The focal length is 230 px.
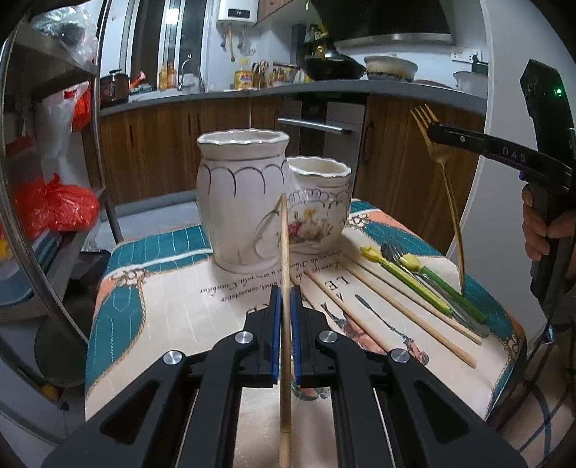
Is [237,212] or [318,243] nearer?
[237,212]

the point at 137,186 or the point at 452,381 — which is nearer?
the point at 452,381

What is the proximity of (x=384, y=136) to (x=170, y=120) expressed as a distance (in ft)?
4.24

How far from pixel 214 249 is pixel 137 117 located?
1444mm

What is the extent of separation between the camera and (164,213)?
1.40 metres

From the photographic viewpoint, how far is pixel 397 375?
0.171 feet

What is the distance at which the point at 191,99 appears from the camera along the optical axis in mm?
1208

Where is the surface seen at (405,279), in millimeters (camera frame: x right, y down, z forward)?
(132, 51, 229)

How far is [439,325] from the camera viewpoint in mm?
175

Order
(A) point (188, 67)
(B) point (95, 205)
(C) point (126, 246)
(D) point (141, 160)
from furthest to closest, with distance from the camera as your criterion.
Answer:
(A) point (188, 67), (D) point (141, 160), (B) point (95, 205), (C) point (126, 246)

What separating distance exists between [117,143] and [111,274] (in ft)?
4.64

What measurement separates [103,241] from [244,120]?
125.9cm

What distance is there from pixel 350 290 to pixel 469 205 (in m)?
0.35

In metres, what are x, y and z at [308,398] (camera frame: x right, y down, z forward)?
(0.014, 0.109, 0.123)

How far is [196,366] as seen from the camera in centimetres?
6.2

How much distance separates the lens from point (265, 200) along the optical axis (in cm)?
18.8

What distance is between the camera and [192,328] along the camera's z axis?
165mm

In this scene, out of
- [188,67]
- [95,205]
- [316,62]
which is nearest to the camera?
[95,205]

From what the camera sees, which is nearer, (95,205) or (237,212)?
(237,212)

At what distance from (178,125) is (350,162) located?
3.794ft

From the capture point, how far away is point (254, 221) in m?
0.19

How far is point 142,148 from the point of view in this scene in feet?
3.95

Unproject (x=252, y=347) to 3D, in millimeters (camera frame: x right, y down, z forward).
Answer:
(-12, 38, 70)
